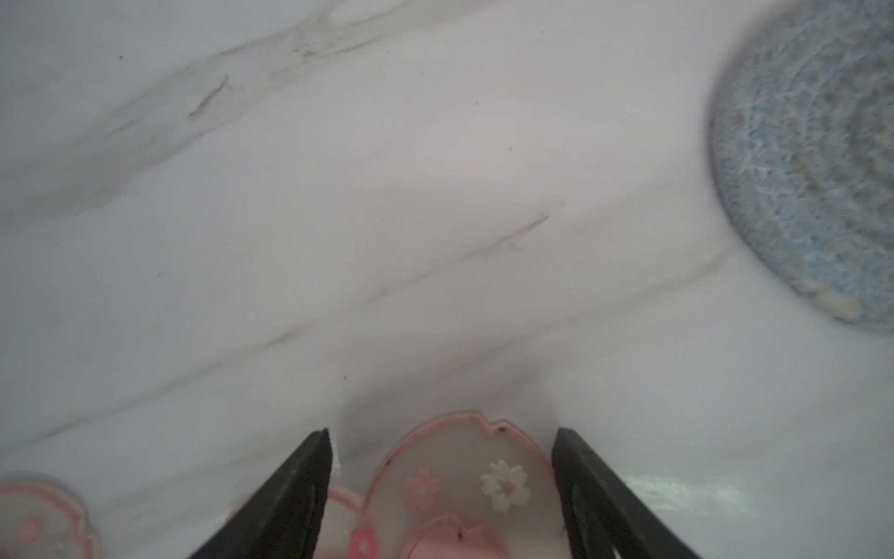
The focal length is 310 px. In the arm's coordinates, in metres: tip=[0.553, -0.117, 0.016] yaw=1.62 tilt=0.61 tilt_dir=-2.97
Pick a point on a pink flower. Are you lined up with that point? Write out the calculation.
Pink flower: pixel (423, 486)
Where the gripper would land, going straight down: (444, 443)
Error right in the image ≈ -0.007 m
Error up in the image ≈ -0.012 m
Image right, in the arm's axes = (cos(yaw), sin(yaw)) = (cos(1.62), sin(1.62)) = (-0.049, 0.999)
Image up, in the arm's axes = (-sin(yaw), cos(yaw)) = (-0.999, -0.049)
Move = error right × image right + error up × image up = -0.007 × (-0.049, 0.999) + (-0.012) × (-0.999, -0.049) = (0.012, -0.006) m
Target = tip + move = (0.553, -0.117) + (0.012, -0.006) = (0.565, -0.123) m
Distance to move = √(0.012² + (-0.006)²) = 0.013 m
Lined up (within 0.02 m)? 0.013 < 0.02, so yes
